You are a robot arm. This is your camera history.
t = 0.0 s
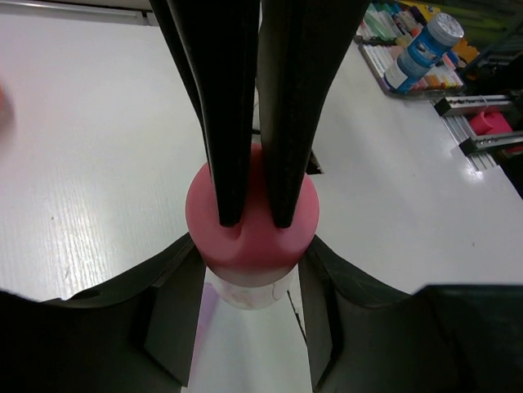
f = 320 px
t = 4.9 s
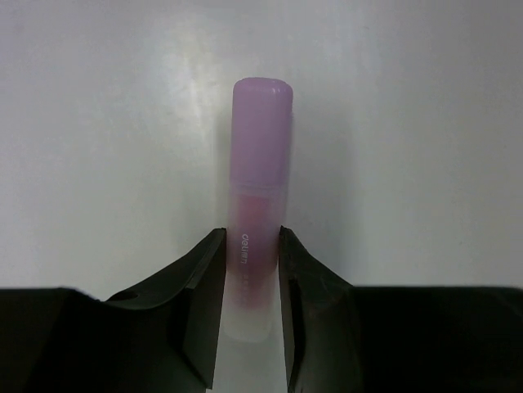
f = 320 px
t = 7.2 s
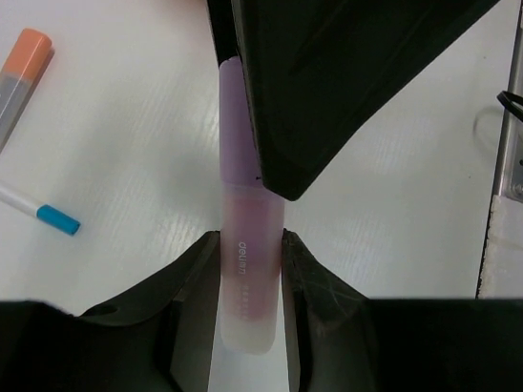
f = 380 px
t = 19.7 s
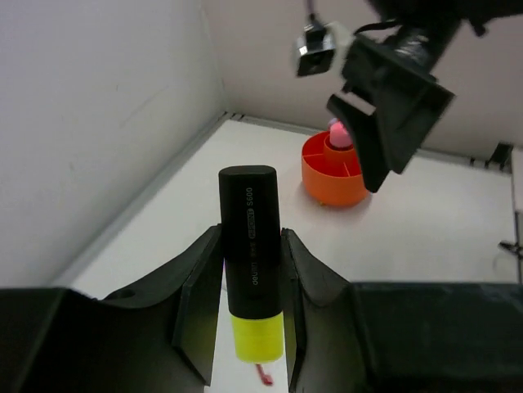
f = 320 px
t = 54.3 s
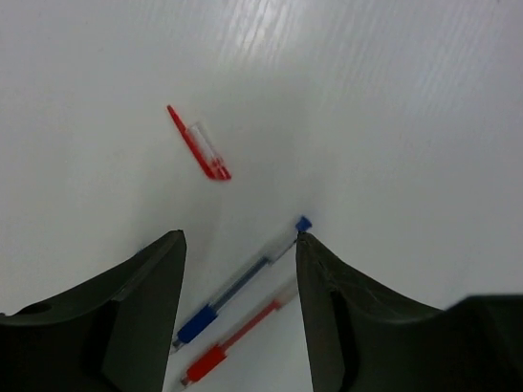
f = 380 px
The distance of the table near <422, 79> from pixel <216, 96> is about 4 inches.
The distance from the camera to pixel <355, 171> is 9 inches.
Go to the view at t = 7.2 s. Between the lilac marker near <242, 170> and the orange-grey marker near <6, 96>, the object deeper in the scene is the orange-grey marker.
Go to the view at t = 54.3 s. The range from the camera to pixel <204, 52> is 8 inches.
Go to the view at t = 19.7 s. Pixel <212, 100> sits 36 inches from the camera.
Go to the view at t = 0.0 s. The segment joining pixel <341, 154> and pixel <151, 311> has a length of 20 inches.
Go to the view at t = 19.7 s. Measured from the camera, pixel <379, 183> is 13 inches away.
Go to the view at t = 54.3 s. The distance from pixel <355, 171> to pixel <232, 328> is 5 inches.
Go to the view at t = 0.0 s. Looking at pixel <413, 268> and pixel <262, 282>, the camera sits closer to pixel <262, 282>.
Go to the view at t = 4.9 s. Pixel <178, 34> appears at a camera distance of 5 inches.
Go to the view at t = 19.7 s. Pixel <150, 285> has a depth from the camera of 3 inches.
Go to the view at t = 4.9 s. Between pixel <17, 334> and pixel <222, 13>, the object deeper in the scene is pixel <222, 13>.
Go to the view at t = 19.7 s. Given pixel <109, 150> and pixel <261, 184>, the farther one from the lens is pixel <109, 150>.
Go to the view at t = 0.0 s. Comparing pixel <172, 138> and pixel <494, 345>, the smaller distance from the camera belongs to pixel <494, 345>.
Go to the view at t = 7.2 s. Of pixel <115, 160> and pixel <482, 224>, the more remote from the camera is pixel <482, 224>.
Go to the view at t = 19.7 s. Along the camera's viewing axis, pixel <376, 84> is 11 inches out.
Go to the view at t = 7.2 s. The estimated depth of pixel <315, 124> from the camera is 4 inches.
